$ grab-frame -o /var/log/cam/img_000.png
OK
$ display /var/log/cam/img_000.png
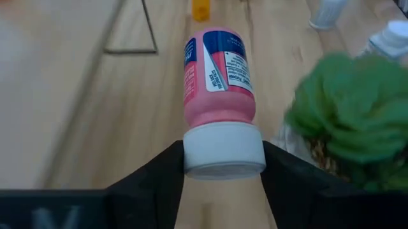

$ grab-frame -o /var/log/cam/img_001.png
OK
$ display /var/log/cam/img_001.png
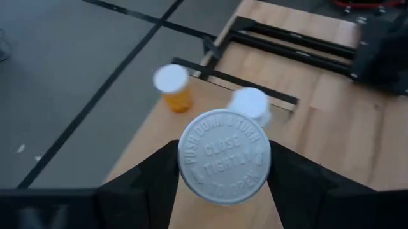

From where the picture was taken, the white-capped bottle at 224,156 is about ten centimetres away.
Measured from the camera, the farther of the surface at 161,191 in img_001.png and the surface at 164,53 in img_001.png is the surface at 164,53 in img_001.png.
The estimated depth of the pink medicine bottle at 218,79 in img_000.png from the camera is ten centimetres.
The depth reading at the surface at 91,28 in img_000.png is twenty-one centimetres.
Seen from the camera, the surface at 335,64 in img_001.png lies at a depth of fifty centimetres.
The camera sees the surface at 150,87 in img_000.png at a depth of thirty-six centimetres.
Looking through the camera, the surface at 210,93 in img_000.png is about ten centimetres away.
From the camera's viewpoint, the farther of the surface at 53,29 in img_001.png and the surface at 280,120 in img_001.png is the surface at 53,29 in img_001.png.
